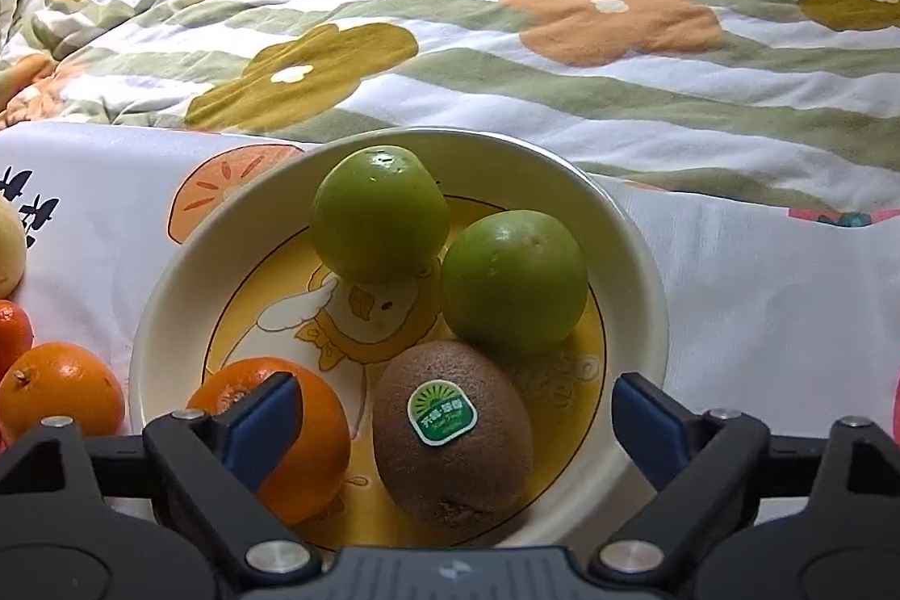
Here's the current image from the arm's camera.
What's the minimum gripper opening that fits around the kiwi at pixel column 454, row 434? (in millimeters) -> 47 millimeters.
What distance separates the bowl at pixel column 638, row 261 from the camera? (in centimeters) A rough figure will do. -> 21 centimeters.
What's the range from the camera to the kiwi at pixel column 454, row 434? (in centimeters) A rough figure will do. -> 17 centimeters.
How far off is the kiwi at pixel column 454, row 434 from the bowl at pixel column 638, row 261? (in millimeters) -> 90 millimeters.
